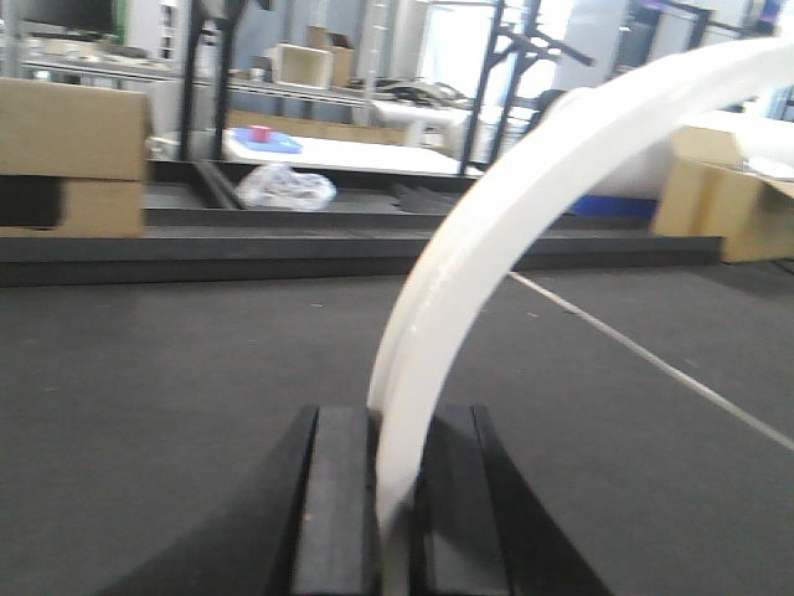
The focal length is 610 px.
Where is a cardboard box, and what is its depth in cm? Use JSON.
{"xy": [67, 130], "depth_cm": 87.4}
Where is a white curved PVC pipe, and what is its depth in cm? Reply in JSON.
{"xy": [638, 108], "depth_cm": 9.8}
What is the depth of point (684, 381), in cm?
94.6
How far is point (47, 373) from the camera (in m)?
0.71
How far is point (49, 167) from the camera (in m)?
0.89
